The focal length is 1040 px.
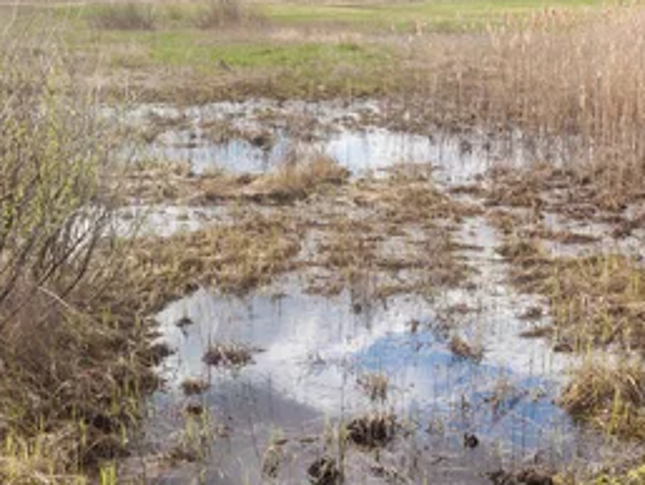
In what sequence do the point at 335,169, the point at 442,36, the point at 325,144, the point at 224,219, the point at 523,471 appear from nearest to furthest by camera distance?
1. the point at 523,471
2. the point at 224,219
3. the point at 335,169
4. the point at 325,144
5. the point at 442,36

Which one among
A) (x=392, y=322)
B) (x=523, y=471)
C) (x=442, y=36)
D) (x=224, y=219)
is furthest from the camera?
(x=442, y=36)

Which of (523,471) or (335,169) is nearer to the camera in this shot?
(523,471)

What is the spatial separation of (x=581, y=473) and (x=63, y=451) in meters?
2.64

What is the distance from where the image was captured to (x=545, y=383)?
696 cm

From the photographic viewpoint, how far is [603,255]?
9.78 m

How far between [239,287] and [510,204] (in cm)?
437

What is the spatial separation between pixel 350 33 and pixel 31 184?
84.6 ft

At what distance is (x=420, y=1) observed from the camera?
5300 cm

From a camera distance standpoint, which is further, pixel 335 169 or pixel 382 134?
pixel 382 134

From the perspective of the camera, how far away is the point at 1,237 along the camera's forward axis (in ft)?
21.8

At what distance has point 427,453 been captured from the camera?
19.1ft

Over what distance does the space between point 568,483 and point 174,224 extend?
5775 millimetres

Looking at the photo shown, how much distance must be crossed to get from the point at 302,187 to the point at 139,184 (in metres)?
2.21

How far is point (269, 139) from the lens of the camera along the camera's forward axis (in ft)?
51.2

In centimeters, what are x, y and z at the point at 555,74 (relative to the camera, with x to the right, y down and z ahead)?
(361, -265, 1694)

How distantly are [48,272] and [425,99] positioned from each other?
13.8 meters

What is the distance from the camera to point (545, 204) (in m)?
12.1

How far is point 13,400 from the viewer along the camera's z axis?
236 inches

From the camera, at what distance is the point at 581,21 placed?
61.9ft

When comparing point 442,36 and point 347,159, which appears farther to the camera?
point 442,36

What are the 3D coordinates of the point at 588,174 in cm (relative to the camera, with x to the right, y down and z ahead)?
(320, -85, 1337)

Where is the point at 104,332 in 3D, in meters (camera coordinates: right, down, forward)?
(-1.47, 0.62, 7.01)
